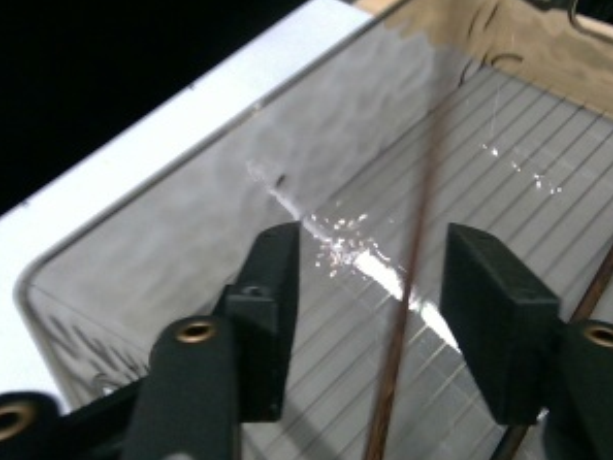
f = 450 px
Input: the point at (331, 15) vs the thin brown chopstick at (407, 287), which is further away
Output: point at (331, 15)
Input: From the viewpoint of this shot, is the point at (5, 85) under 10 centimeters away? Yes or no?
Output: No.
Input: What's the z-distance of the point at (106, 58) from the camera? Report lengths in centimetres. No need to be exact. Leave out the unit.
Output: 40
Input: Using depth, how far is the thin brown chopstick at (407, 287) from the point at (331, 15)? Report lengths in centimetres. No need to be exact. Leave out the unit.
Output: 21
